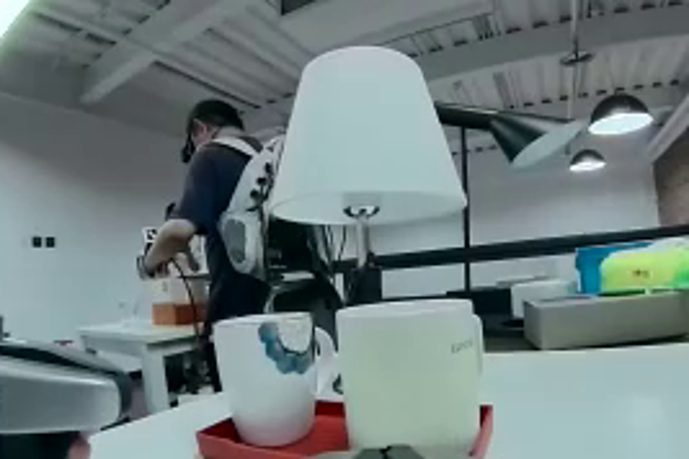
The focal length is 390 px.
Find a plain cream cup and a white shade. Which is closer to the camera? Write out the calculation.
Plain cream cup: pixel (409, 375), depth ≈ 21.1 cm
White shade: pixel (362, 137), depth ≈ 34.6 cm
Depths: 21.1 < 34.6
Closer to the camera: plain cream cup
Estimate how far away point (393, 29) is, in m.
2.948
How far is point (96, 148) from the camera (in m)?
3.268
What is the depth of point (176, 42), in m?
2.519
